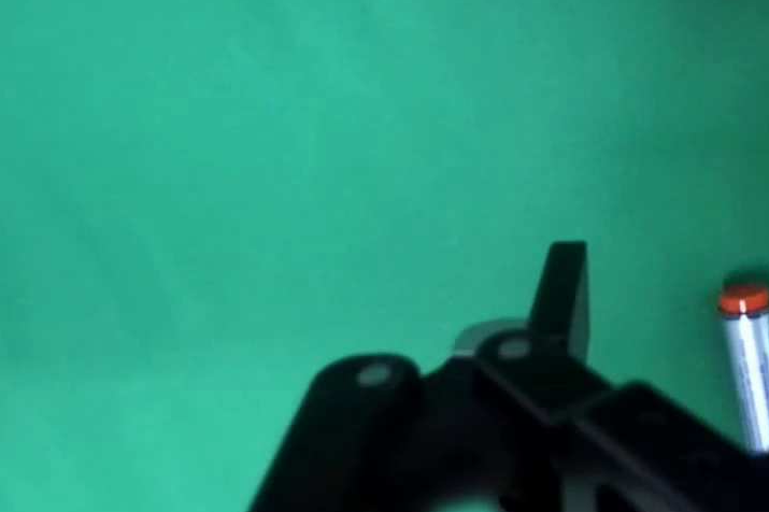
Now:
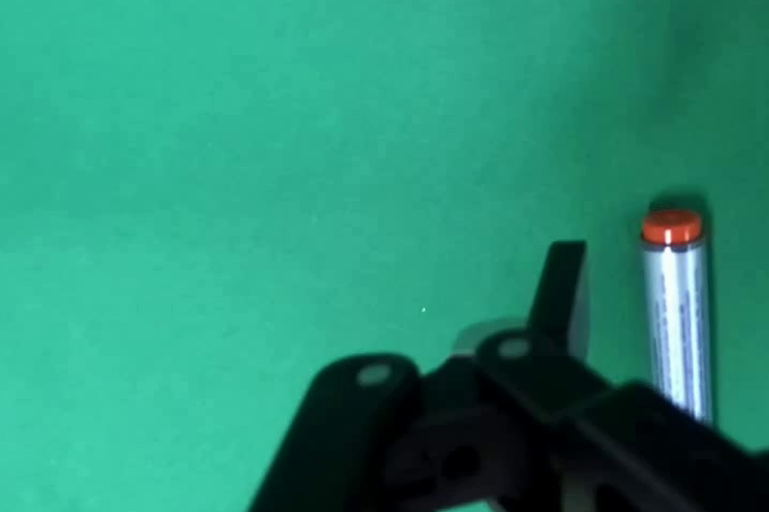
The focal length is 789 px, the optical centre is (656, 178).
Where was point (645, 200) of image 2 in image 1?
[719, 278]
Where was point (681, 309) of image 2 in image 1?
[761, 369]
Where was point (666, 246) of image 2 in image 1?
[741, 315]
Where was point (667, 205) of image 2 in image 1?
[739, 281]
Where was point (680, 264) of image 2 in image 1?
[755, 329]
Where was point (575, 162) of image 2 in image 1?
[656, 252]
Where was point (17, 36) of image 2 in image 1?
[210, 199]
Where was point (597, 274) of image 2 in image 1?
[685, 348]
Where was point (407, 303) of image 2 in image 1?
hidden
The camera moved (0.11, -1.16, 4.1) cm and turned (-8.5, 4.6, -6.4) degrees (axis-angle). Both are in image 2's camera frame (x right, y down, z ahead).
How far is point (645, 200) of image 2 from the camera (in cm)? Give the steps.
Same point in image 1: (719, 278)
Lens distortion: small
Corrected for the turn = (719, 278) rotated by (8.5, -4.6, 6.4) degrees = (650, 163)
Shift in y = 163 - 200 = -37 px
Pixels from centre = 163 - 178 = -15 px
Depth = (focal length × move down - pixels from centre × move ahead) / shift = (789 × (-1.16) - (-15) × 4.1) / (-37) = (-915.24 - (-61.5)) / (-37) = -853.74 / (-37) = 23.1 cm
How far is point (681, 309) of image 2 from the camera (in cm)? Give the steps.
Same point in image 1: (761, 369)
Lens distortion: small
Corrected for the turn = (761, 369) rotated by (8.5, -4.6, 6.4) degrees = (681, 255)
Shift in y = 255 - 309 = -54 px
Pixels from centre = 255 - 178 = 77 px
Depth = (focal length × move down - pixels from centre × move ahead) / shift = (789 × (-1.16) - 77 × 4.1) / (-54) = (-915.24 - 315.7) / (-54) = -1230.94 / (-54) = 22.8 cm
